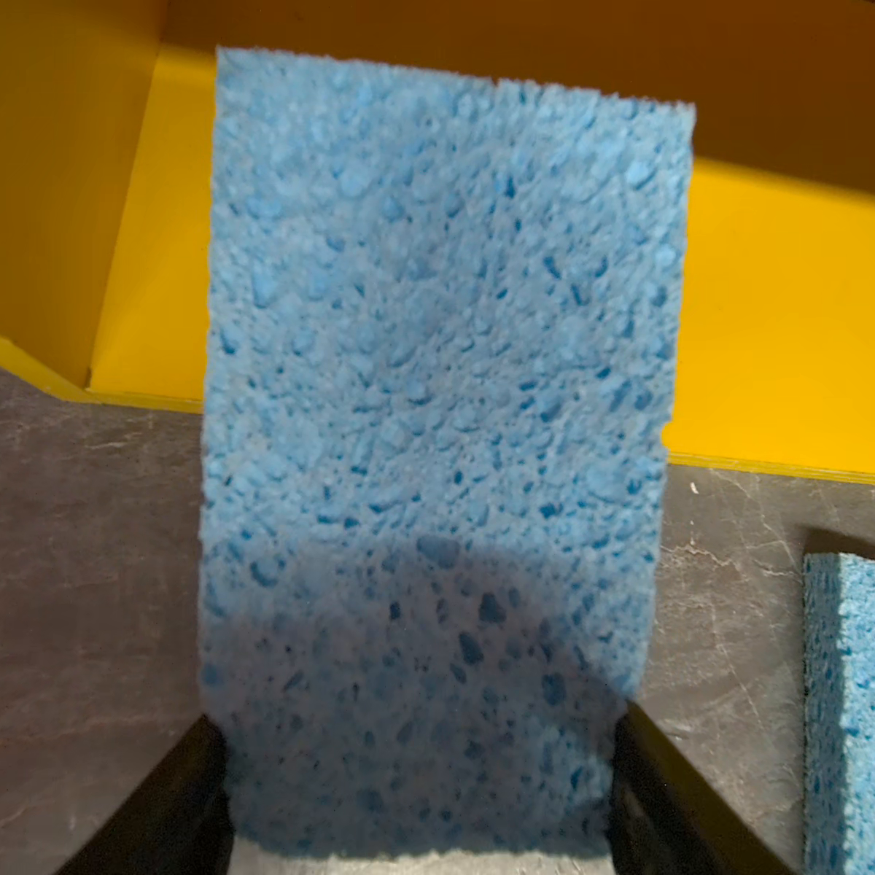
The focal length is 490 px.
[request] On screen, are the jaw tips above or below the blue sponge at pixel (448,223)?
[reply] below
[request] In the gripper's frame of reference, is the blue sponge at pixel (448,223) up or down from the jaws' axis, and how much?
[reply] up: 3.2 in
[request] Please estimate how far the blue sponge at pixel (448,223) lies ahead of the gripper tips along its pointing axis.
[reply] 0.7 in
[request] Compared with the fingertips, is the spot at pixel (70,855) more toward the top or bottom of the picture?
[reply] bottom
